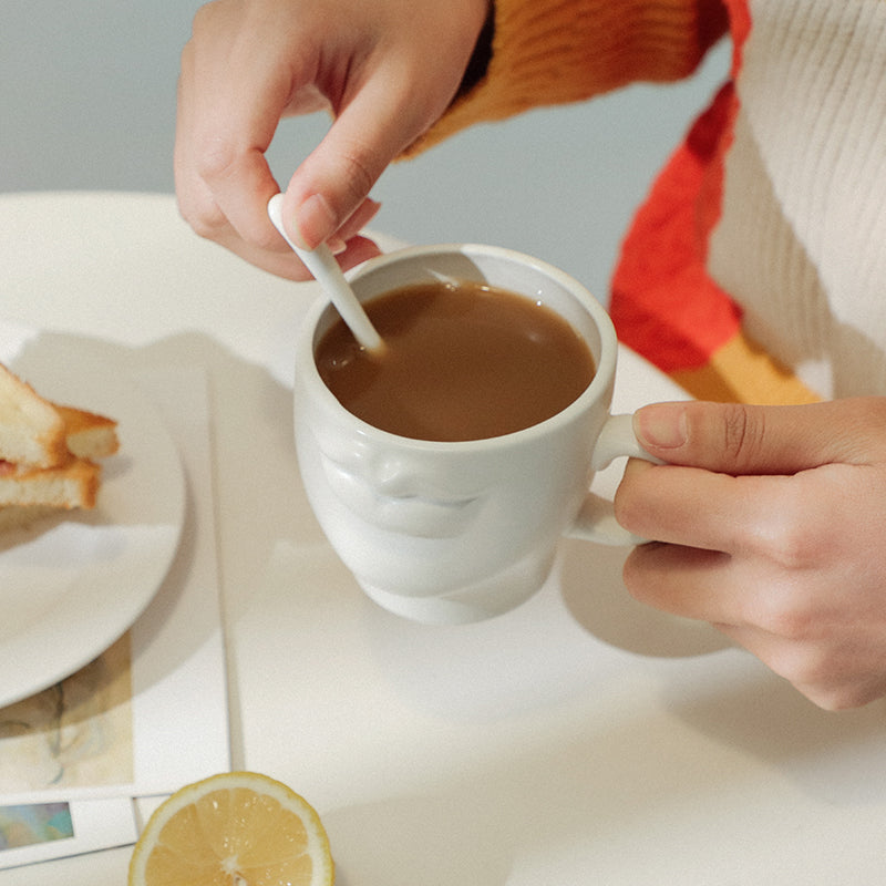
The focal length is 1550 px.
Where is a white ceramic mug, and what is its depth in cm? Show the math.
Pixel: (461, 487)
Opposite edges: (408, 617), (531, 258)
Apparent size = √((531 - 408)² + (617 - 258)²) = 379 px
True size ≈ 10.6 cm
Distance = focal length · true size / apparent size = 1550 · 10.6 / 379 = 43.4 cm
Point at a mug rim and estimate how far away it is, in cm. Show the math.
Pixel: (478, 444)
Opposite edges: (297, 353), (616, 344)
Apparent size = √((616 - 297)² + (353 - 344)²) = 319 px
True size ≈ 8.9 cm
Distance = focal length · true size / apparent size = 1550 · 8.9 / 319 = 43.2 cm
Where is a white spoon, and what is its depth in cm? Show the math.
Pixel: (330, 282)
Opposite edges: (270, 198), (380, 350)
Apparent size = √((380 - 270)² + (350 - 198)²) = 188 px
True size ≈ 5.3 cm
Distance = focal length · true size / apparent size = 1550 · 5.3 / 188 = 43.7 cm
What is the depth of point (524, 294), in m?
0.468
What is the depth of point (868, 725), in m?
0.473
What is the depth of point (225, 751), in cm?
45.2
